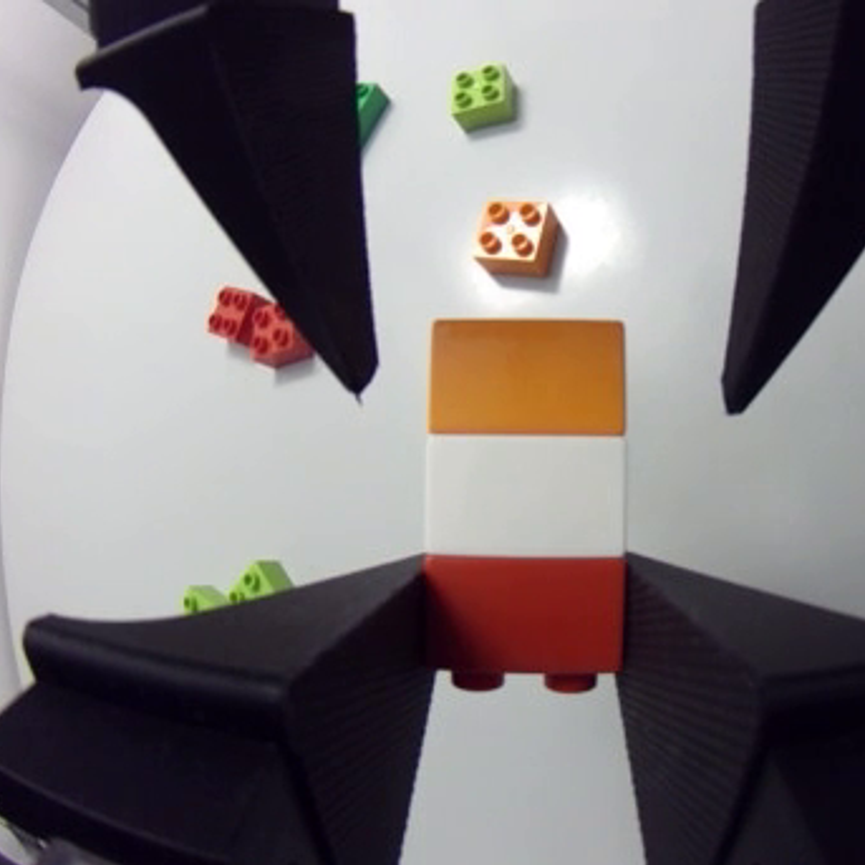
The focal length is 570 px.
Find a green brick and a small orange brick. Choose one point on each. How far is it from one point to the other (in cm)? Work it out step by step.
Green brick: pixel (482, 87), depth: about 28.0 cm
Small orange brick: pixel (515, 238), depth: about 25.1 cm
Offset across the image: about 10.2 cm
Depth offset = 28.0 - 25.1 = 2.9 cm
Total distance = sqrt(offset across the image^2 + depth offset^2) = sqrt(10.2^2 + 2.9^2) = 10.6 cm
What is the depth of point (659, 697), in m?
0.06
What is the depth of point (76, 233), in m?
0.47
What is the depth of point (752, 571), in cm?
20.9
